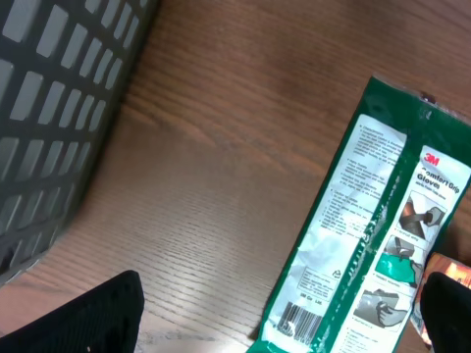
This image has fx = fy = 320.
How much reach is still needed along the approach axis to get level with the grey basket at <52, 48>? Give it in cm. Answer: Approx. 11.0 cm.
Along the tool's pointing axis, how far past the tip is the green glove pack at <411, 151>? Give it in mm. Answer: Looks like 221 mm.
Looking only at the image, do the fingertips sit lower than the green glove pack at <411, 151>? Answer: Yes.
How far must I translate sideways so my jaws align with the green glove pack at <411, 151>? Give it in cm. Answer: Estimate: 12.9 cm to the right.
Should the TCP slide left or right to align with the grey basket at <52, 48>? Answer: It's left for the grey basket at <52, 48>.
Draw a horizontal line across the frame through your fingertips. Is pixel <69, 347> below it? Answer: Yes.
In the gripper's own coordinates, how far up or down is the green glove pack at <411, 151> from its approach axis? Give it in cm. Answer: It's 4.3 cm down.
